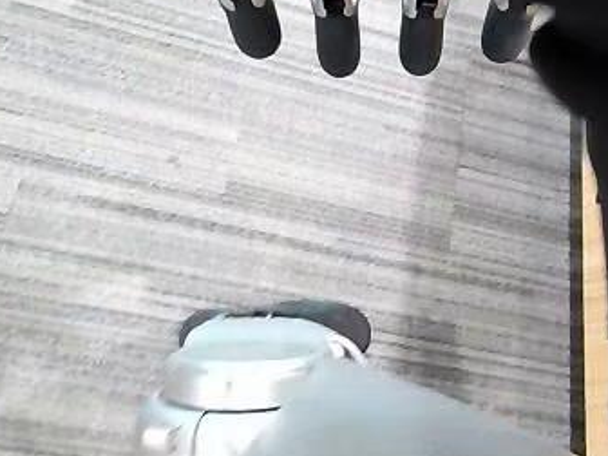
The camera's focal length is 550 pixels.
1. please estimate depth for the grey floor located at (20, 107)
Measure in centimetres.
63.1
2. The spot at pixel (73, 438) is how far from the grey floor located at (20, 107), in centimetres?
34.3
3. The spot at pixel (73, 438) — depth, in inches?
22.5
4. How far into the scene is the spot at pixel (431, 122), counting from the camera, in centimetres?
67.2
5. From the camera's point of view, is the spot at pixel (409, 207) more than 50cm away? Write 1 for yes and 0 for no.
1
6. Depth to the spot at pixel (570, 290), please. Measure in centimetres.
63.3
